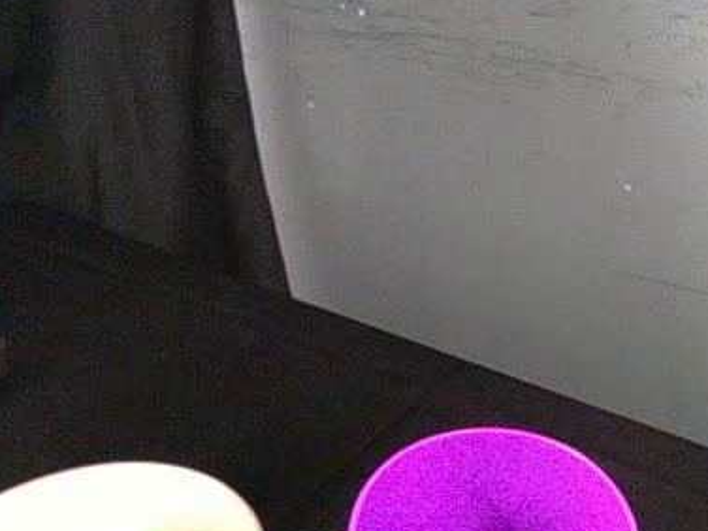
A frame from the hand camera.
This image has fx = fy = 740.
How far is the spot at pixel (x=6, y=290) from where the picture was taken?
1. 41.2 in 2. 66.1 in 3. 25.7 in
3
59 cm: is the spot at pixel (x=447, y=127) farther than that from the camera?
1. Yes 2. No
1
